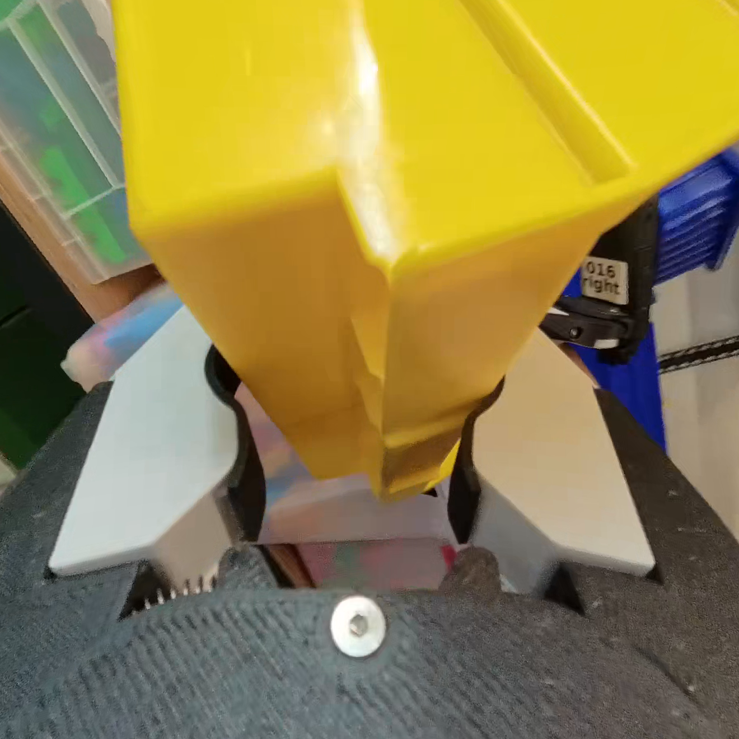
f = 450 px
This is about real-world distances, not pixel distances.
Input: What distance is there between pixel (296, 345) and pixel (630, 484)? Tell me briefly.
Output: That's roughly 2.3 inches.
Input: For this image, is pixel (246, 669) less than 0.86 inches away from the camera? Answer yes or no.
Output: No.
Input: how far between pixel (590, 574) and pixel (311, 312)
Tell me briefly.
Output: Straight line: 2.1 inches.
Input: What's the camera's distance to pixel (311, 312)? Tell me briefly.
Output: Its depth is about 2.9 inches.
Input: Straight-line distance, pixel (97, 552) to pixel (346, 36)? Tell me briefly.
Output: approx 3.2 inches
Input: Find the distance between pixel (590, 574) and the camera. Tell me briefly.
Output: Estimated at 2.5 inches.
